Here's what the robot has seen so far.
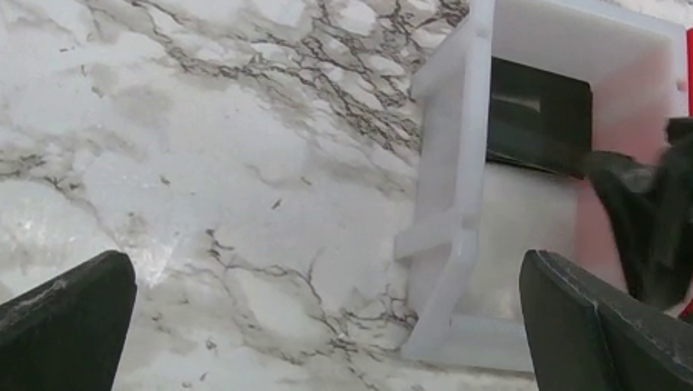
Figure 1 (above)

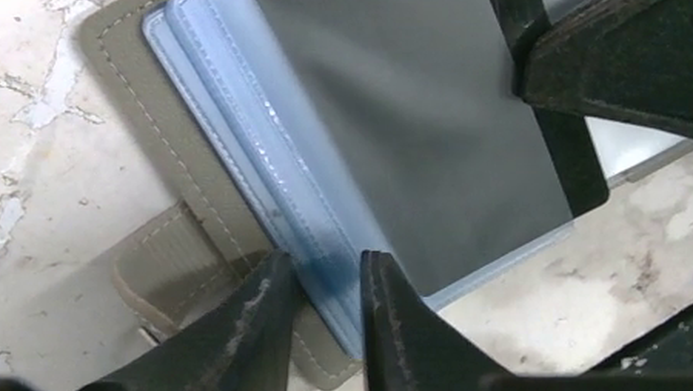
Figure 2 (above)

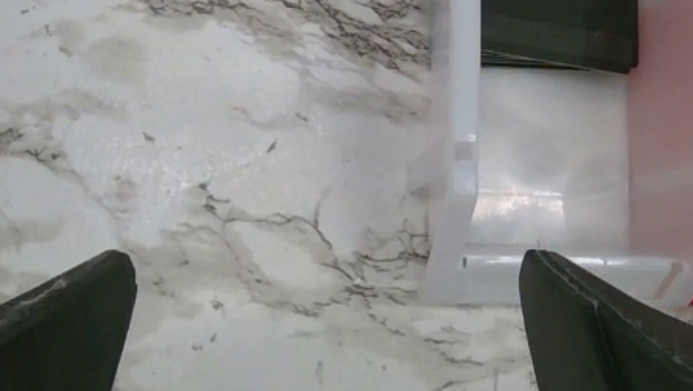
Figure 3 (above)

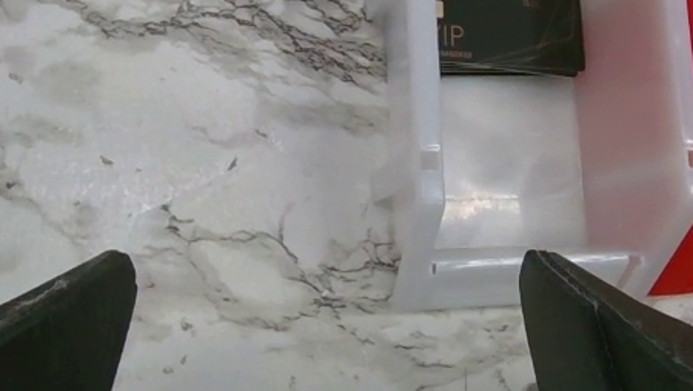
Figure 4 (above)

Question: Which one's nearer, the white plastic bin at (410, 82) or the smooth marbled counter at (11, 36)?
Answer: the white plastic bin

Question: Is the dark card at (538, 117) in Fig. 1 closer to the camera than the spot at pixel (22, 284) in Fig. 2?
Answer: no

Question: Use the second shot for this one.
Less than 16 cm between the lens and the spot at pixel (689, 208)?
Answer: no

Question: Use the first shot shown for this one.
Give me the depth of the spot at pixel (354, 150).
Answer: approx. 36 cm

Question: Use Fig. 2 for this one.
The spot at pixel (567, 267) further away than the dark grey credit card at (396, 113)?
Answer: yes

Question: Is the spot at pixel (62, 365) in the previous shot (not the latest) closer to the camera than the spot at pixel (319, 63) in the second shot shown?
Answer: yes

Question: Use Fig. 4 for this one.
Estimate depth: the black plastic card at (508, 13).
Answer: approx. 32 cm

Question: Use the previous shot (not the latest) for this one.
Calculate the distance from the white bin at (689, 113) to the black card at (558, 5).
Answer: approx. 8 cm

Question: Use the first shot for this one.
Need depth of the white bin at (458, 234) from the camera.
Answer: approx. 28 cm

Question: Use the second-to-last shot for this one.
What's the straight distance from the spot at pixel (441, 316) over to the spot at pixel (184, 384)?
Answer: approx. 12 cm

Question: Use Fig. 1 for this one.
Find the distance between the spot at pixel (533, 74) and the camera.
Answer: approx. 38 cm

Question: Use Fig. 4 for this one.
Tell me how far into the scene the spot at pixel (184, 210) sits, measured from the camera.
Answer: approx. 30 cm

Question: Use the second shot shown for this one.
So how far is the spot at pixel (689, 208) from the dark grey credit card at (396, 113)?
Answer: approx. 12 cm

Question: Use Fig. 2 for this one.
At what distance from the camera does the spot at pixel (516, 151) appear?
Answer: approx. 16 cm

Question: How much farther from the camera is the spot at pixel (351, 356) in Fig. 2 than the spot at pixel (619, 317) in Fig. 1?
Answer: 7 cm

